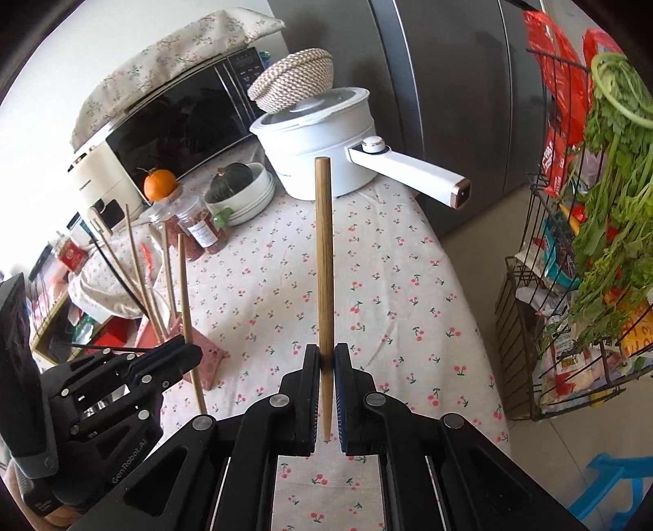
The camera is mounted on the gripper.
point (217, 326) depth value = 36.4 cm
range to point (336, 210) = 44.4 cm
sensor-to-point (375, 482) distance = 18.4 cm
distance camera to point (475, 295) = 57.0 cm
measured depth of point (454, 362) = 23.4 cm
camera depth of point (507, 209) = 70.0 cm
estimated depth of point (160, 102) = 37.3 cm
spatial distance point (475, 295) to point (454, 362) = 42.0 cm
